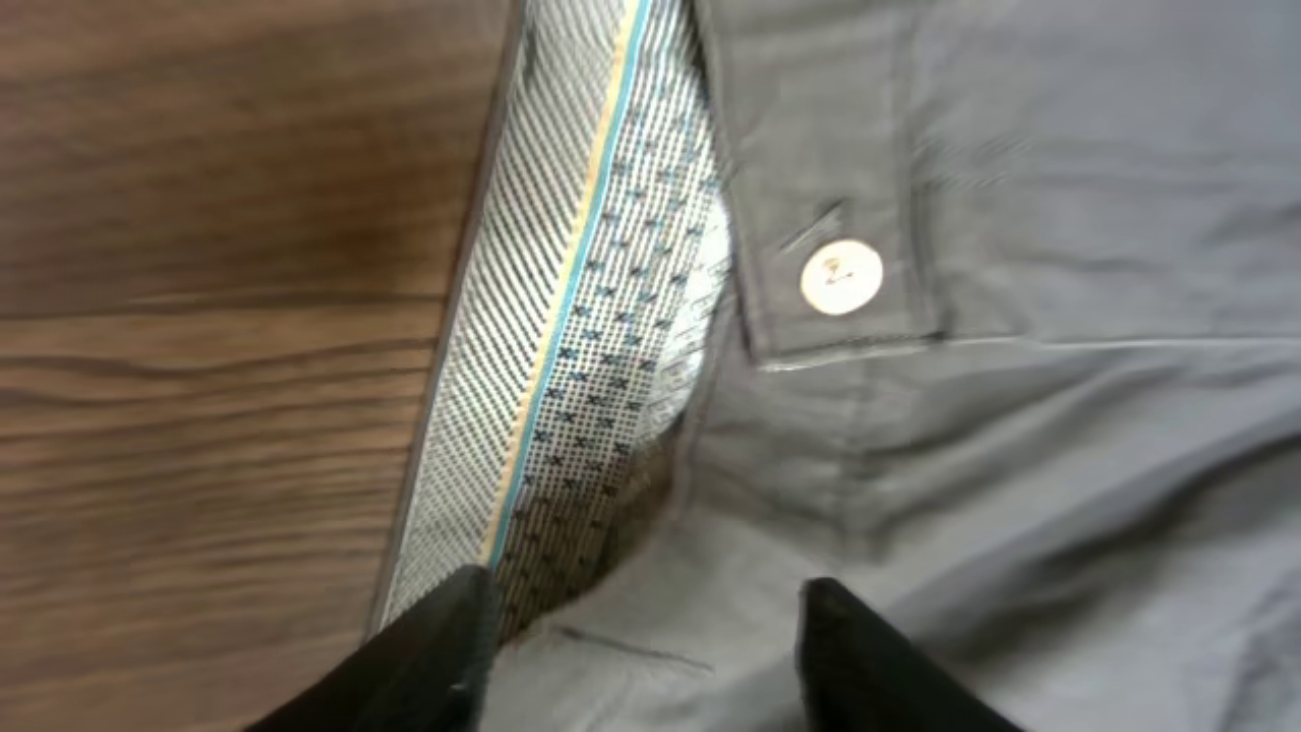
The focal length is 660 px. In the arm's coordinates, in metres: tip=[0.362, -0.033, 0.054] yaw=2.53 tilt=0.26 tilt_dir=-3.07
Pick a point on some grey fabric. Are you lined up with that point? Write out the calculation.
Grey fabric: at (1001, 446)
Spot straight below the gripper: (593, 430)
Offset right in the picture ≈ 0.115 m
Offset up in the picture ≈ -0.014 m
Picture right, in the arm's axes = (cos(yaw), sin(yaw)) = (cos(2.53), sin(2.53)) = (-0.819, 0.574)
Picture up, in the arm's axes = (-sin(yaw), cos(yaw)) = (-0.574, -0.819)
Move = offset right × picture right + offset up × picture up = 0.115 × (-0.819, 0.574) + (-0.014) × (-0.574, -0.819) = (-0.086, 0.077) m
New position = tip + move = (0.362, -0.033) + (-0.086, 0.077) = (0.276, 0.044) m
Length of the move = √((-0.086)² + 0.077²) = 0.115 m
Lined up (within 0.02 m)? 0.115 ≥ 0.02, so no
